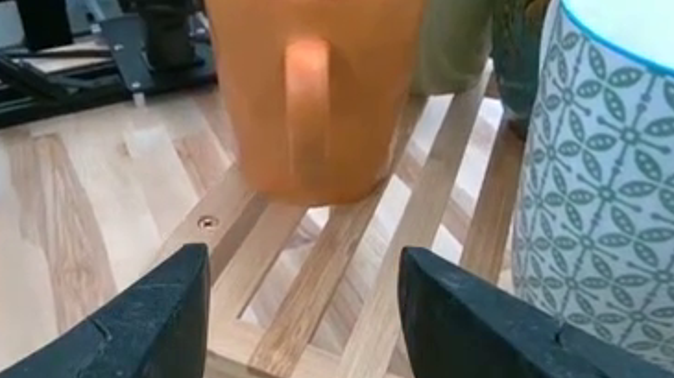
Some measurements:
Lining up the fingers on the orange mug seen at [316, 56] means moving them 0.010 m to the right and 0.022 m up.
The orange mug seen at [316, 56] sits 0.195 m from the camera.
